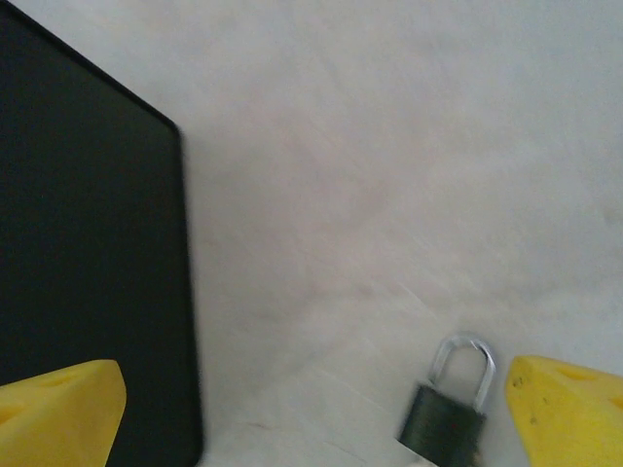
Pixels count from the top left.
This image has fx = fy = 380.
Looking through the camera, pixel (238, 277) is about 249 millimetres away.
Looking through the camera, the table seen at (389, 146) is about 226 millimetres away.
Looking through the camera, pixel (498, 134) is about 202 millimetres away.
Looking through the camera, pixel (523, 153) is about 194 millimetres away.
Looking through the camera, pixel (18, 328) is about 157 millimetres away.
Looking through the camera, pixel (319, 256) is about 228 millimetres away.
